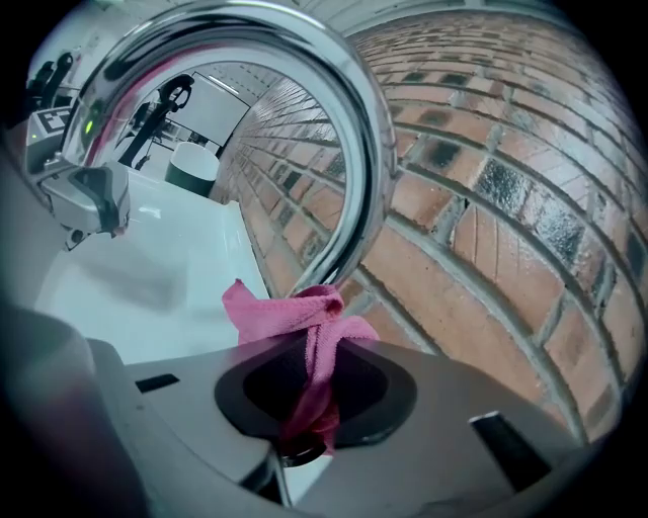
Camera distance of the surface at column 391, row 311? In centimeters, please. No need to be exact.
13 cm
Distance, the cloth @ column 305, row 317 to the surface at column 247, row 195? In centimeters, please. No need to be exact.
48 cm
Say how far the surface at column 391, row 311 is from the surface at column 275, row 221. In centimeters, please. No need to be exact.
25 cm
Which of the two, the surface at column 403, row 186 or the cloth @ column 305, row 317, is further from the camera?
the surface at column 403, row 186
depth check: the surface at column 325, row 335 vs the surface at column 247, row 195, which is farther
the surface at column 247, row 195
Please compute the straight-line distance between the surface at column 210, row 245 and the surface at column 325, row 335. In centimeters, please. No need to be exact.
36 cm
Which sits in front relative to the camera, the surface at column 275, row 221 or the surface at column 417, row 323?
the surface at column 417, row 323
